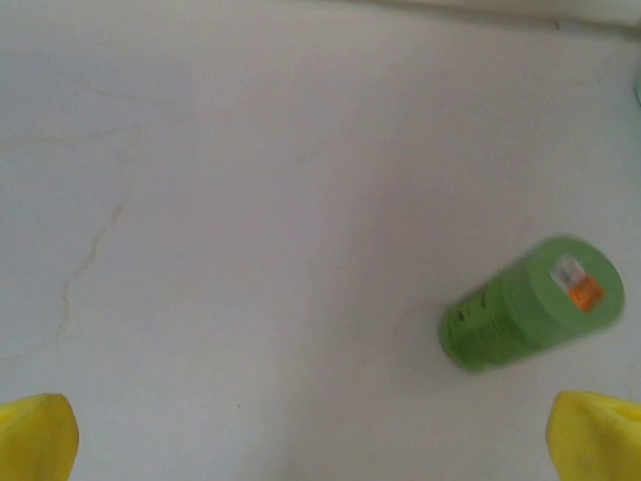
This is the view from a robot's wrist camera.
<question>Planning a pinch grasp on the green bottle: how wide is it? Round it.</question>
<answer>5 cm or so.</answer>
<question>What's the depth to the green bottle? Round it.</question>
<answer>Maybe 22 cm.</answer>
